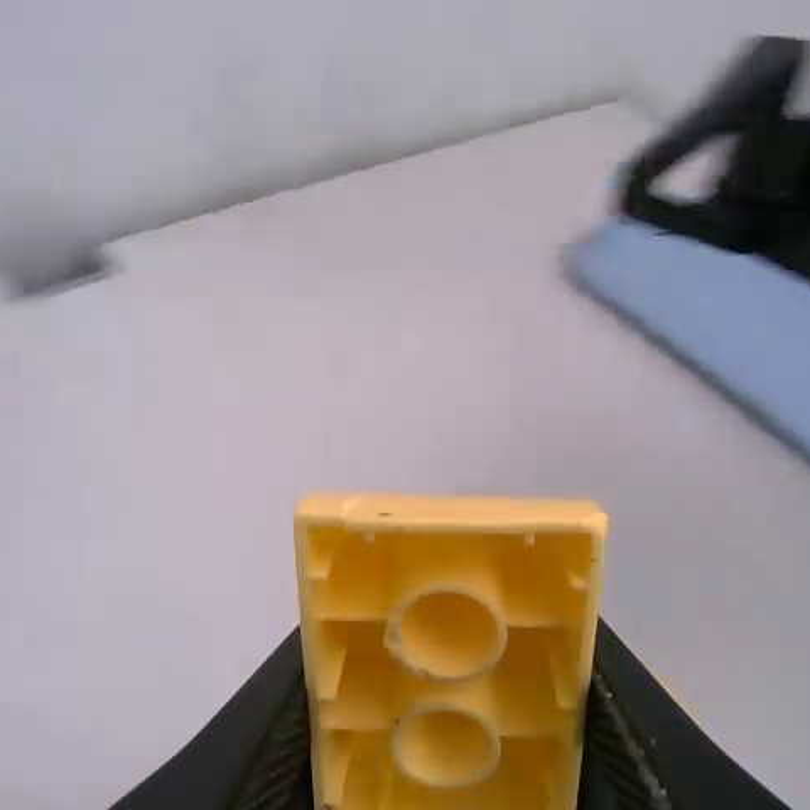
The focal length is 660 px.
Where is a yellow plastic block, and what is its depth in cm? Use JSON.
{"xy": [449, 608], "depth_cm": 7.8}
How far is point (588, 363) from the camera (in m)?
0.52
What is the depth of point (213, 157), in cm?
49.2
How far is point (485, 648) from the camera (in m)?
0.08
